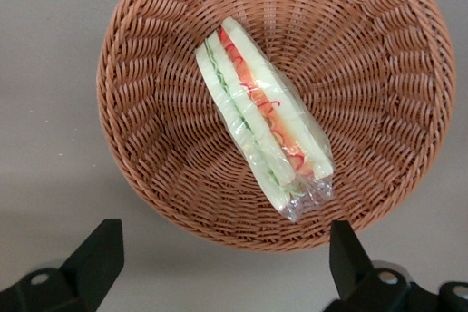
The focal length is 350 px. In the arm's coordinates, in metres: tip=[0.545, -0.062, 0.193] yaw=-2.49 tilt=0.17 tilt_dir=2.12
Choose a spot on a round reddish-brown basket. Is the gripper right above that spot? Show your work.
Round reddish-brown basket: at (345, 19)
Where the gripper would land: (239, 143)
Gap right in the image ≈ 0.088 m
Gap up in the image ≈ 0.077 m
Image right, in the arm's axes = (cos(yaw), sin(yaw)) = (cos(-2.49), sin(-2.49)) = (-0.795, -0.606)
Image up, in the arm's axes = (-sin(yaw), cos(yaw)) = (0.606, -0.795)
Move = gap right × image right + gap up × image up = 0.088 × (-0.795, -0.606) + 0.077 × (0.606, -0.795) = (-0.023, -0.115) m
New position = tip + move = (0.545, -0.062) + (-0.023, -0.115) = (0.522, -0.177) m
Length of the move = √((-0.023)² + (-0.115)²) = 0.117 m
Lined up (within 0.02 m)? 0.117 ≥ 0.02, so no
